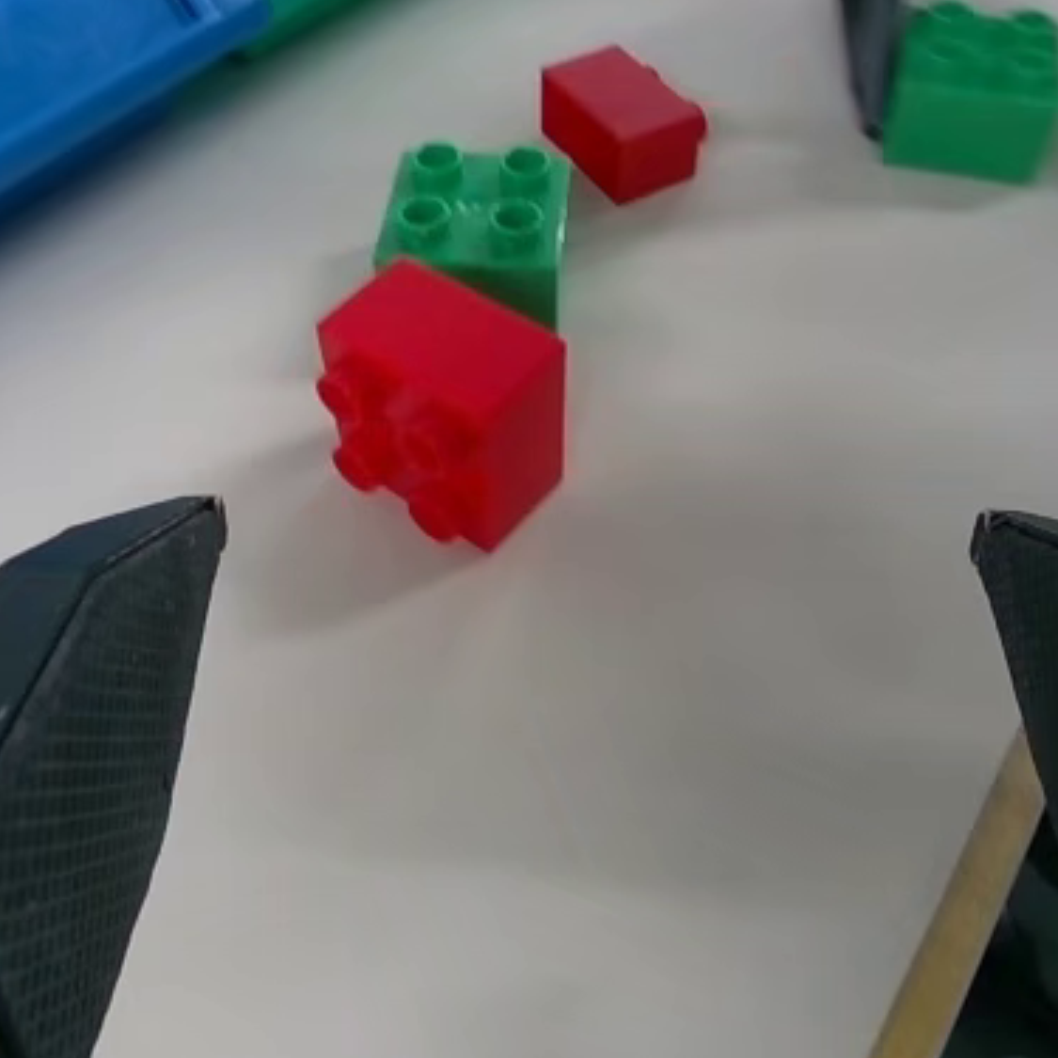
(1) To touch the small red block at (444, 385) and then the small green studded plastic brick at (983, 80), should the gripper travel to the left or right?
(A) right
(B) left
Solution: A
(2) Which side edge of the frame is the small green studded plastic brick at (983, 80) farthest from: right or left?
(A) right
(B) left
Solution: B
